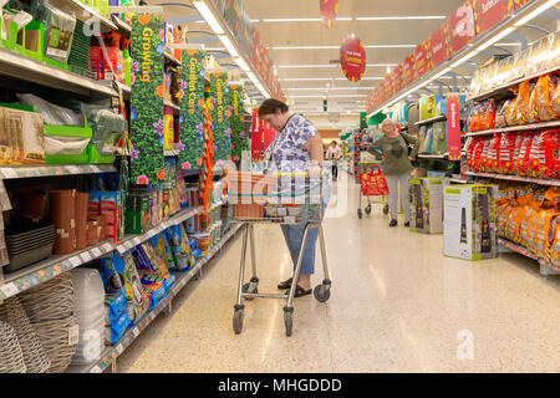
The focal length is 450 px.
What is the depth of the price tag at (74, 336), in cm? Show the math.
Opposite edges: (74, 324), (73, 345)
Physical span: about 8.9 cm
Span in the image = sqrt((74 - 73)^2 + (345 - 324)^2) = 21 px
Depth = focal length * physical span / span in the image = 450 * 8.9 / 21 = 190.7 cm
